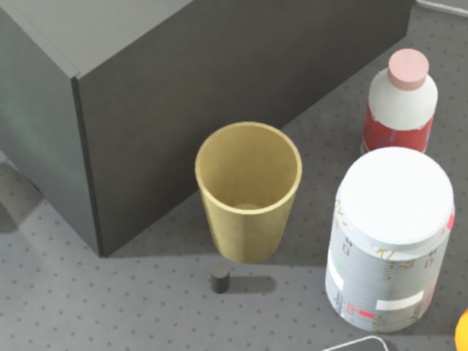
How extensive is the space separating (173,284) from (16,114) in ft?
0.600

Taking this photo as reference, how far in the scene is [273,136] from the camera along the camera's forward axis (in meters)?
1.123

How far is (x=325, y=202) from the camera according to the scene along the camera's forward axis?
1.209 metres

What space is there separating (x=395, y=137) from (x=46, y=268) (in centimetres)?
29.4

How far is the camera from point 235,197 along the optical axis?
119.4 centimetres

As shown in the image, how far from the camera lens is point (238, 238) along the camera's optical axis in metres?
1.131

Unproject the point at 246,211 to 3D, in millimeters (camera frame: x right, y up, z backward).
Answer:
(9, -26, -1085)

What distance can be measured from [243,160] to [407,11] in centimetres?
21.4

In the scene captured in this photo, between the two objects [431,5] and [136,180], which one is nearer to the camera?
[136,180]

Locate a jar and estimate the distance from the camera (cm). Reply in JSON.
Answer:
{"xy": [388, 238], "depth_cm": 102.4}

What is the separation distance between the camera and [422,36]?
4.239 feet

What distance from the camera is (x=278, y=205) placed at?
1088mm

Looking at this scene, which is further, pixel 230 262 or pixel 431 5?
pixel 431 5

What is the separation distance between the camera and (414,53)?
113.0cm

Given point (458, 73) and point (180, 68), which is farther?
point (458, 73)

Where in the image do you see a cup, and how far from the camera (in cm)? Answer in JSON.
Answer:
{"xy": [248, 183], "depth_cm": 118.1}

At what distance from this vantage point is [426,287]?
1102 millimetres

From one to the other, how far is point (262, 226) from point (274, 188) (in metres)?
0.066

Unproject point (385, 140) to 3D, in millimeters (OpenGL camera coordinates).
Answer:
(120, 27, -1175)
